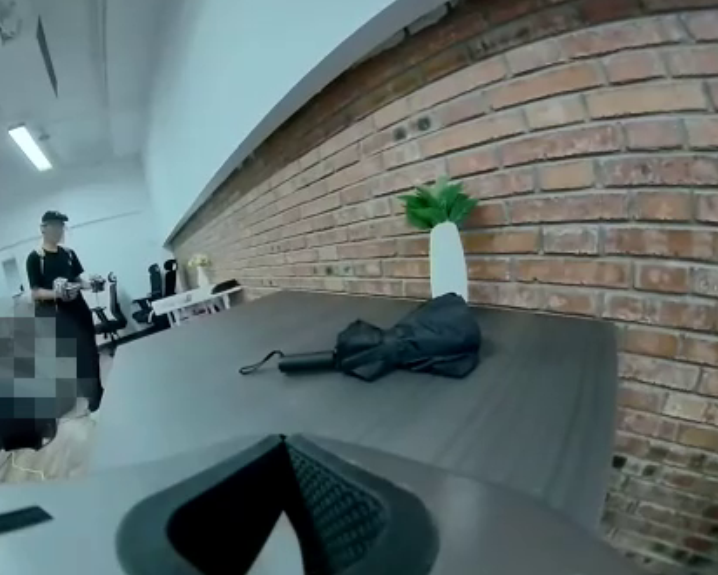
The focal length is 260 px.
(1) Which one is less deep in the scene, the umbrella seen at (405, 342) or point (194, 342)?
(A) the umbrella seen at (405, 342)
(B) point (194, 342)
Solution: A
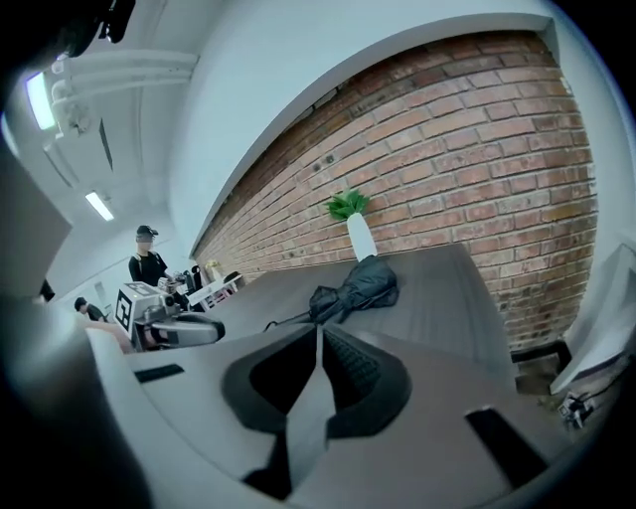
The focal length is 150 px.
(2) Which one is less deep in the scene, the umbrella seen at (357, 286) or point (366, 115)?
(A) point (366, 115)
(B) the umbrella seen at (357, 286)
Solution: B
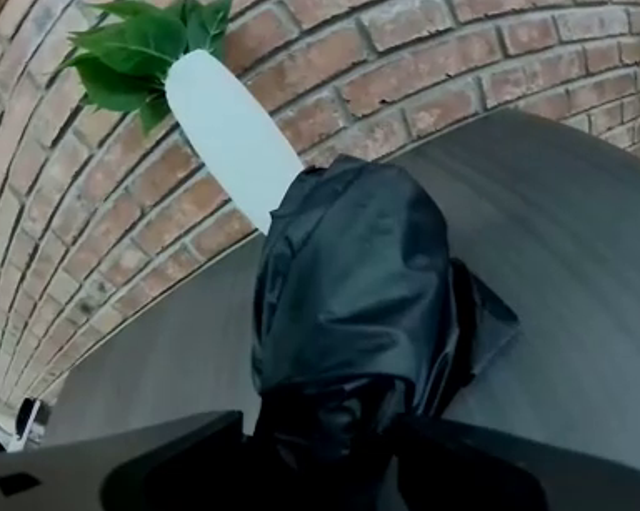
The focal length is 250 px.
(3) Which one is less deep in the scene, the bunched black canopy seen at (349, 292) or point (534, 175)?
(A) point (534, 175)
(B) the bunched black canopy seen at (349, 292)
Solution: B
